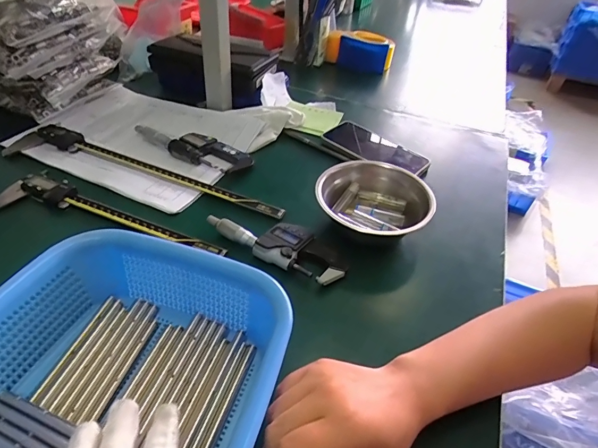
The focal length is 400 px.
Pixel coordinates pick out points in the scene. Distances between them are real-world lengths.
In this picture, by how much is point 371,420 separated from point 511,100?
2.467 meters

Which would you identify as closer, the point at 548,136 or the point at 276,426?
the point at 276,426

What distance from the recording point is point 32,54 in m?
0.518

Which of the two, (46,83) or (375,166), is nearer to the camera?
(375,166)

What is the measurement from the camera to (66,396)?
11.52 inches

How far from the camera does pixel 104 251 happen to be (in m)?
0.337

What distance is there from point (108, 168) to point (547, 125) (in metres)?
1.984

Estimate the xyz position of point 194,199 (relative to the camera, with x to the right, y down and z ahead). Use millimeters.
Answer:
(-124, -29, 477)

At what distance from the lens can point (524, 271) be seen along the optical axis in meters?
1.459

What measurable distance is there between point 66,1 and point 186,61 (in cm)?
17.0

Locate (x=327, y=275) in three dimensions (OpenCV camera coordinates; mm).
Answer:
(28, 52, 398)

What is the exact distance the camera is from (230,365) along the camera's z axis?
323mm

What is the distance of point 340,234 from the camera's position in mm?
442

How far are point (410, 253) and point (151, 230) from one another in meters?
0.286

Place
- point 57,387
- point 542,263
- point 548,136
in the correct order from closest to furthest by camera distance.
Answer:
1. point 57,387
2. point 542,263
3. point 548,136

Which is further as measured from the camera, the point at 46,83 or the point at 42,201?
the point at 46,83

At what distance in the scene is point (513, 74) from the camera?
7.146 ft

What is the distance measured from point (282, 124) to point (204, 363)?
37.5 cm

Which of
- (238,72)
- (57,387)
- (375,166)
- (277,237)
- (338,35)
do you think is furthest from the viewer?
(338,35)

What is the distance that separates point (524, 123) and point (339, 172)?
1702 mm

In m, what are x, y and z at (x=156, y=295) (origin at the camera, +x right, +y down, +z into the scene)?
(-0.127, 0.064, 0.356)

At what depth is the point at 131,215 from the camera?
0.447 m

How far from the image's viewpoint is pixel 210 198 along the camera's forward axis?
47.9 cm
